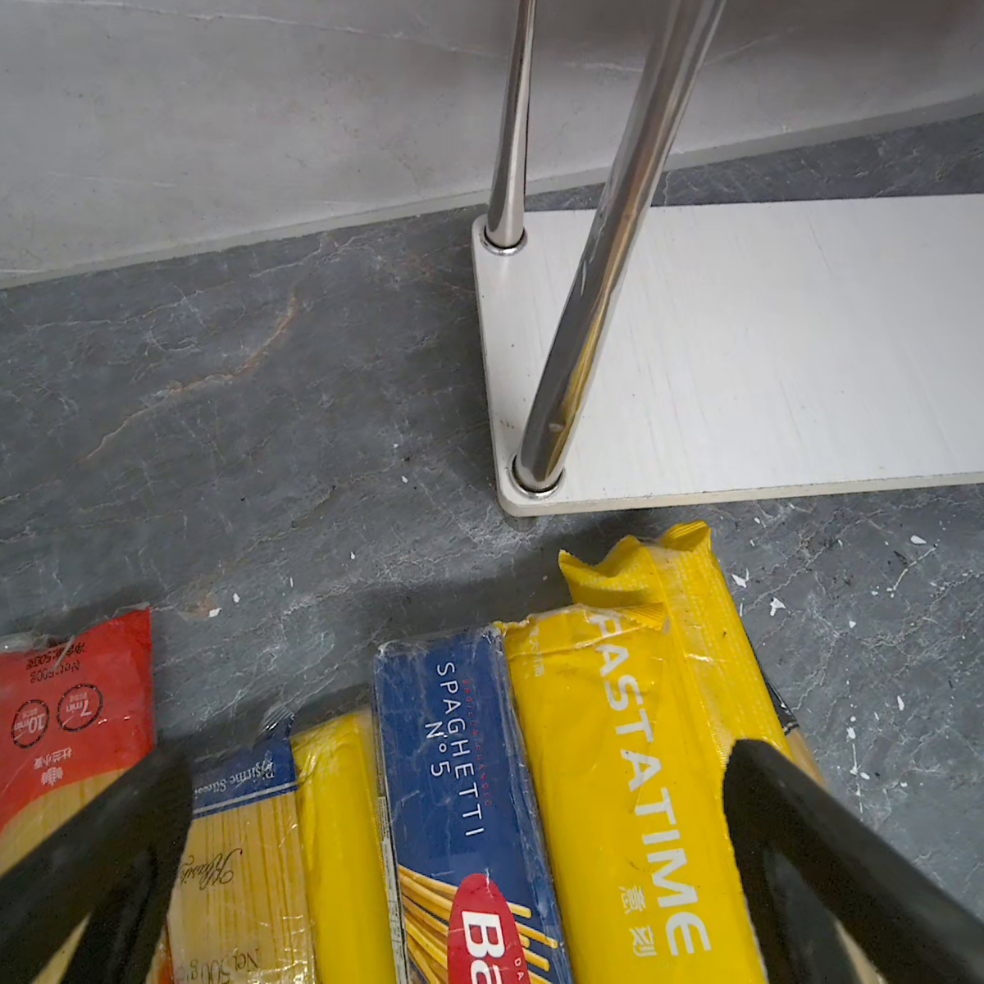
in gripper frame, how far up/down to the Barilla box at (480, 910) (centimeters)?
For the arm to point straight at the Barilla box at (480, 910), its up/down shift in the gripper's frame is 16.4 cm down.

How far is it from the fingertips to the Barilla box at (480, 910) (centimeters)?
The fingertips are 17.7 cm from the Barilla box at (480, 910).

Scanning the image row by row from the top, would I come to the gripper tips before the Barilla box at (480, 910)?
Yes.

